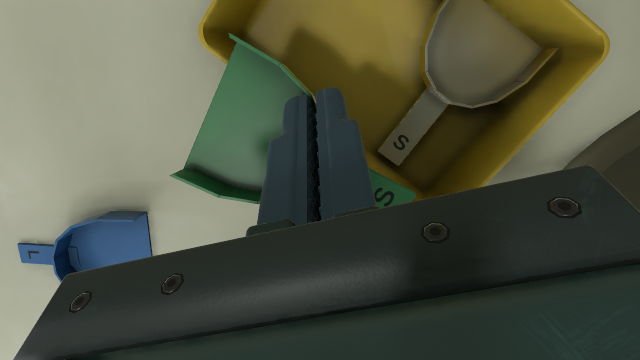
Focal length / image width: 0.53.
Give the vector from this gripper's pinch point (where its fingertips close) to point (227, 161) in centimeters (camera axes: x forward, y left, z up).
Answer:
(1.9, 4.4, -2.0)

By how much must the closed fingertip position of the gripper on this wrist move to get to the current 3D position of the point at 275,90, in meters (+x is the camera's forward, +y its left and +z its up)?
(0.010, 0.020, 0.012)

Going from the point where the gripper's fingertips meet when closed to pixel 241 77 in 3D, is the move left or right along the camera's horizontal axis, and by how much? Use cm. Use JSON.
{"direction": "left", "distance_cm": 3.5}

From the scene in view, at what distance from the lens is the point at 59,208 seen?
0.273 metres

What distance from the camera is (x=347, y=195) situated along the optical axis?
9.0 cm

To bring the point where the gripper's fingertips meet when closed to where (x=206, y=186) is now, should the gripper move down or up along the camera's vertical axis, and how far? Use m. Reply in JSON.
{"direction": "down", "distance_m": 0.032}

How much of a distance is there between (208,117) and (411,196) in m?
0.105

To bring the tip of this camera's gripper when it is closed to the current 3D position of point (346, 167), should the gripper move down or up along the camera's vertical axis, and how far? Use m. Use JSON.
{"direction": "down", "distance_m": 0.026}

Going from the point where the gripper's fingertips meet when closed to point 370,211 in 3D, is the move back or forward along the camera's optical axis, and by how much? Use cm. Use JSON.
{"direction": "back", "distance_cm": 8.3}

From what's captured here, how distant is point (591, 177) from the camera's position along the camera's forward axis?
0.194 ft

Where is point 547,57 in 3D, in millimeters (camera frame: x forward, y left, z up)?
(195, -129, 70)

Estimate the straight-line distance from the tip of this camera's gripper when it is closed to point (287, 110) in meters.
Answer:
0.018

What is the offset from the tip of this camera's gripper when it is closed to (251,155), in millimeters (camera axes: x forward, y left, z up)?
(18, 32, -17)

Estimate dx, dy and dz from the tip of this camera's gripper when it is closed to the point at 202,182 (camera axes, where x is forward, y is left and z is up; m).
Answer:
(0.012, 0.054, -0.031)

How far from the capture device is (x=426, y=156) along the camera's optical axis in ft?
0.768

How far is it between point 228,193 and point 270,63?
0.207 ft

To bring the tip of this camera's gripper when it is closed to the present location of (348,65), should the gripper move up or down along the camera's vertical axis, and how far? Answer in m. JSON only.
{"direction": "up", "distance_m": 0.045}

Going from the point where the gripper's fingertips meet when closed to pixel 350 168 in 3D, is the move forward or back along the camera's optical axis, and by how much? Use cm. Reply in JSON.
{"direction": "back", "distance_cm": 5.2}

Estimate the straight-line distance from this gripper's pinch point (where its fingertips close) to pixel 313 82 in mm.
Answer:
85
